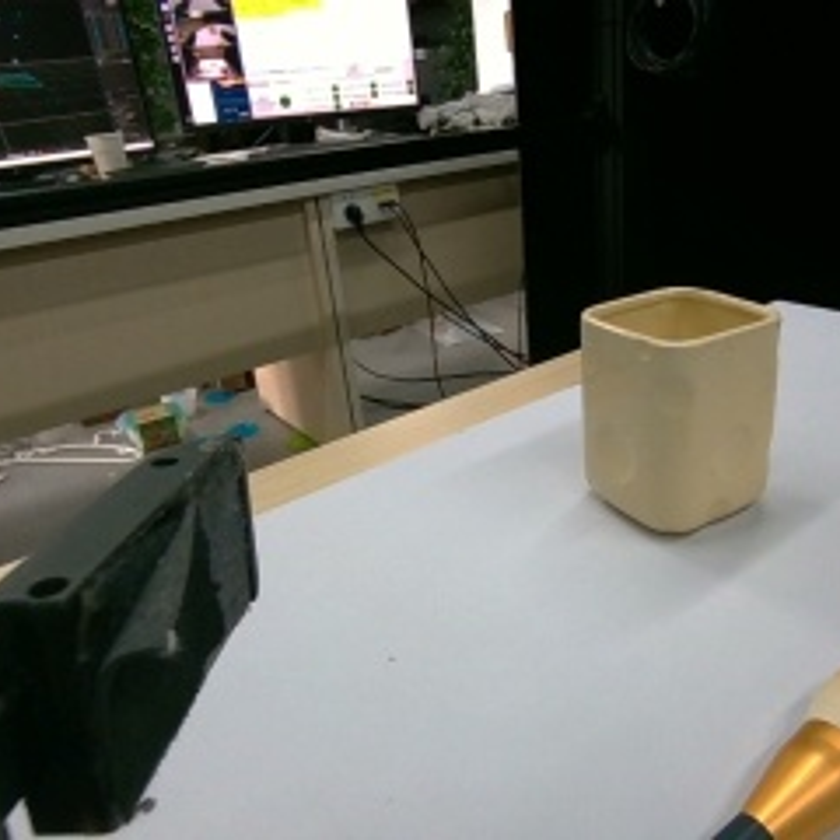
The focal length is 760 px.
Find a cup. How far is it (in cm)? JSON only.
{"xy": [677, 355], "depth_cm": 35.5}
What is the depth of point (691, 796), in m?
0.265
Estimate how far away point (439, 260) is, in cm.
187.3
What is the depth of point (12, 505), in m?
1.863
